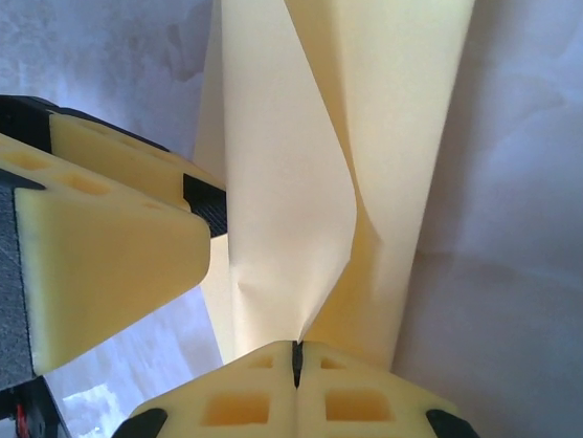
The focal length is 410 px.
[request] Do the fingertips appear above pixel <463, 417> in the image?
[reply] yes
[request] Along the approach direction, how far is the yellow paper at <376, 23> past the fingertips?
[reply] 2.2cm
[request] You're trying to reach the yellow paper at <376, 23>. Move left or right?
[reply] right
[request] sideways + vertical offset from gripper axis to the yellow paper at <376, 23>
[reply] 1.6cm to the right and 7.0cm up
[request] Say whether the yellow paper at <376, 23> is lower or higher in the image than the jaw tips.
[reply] higher
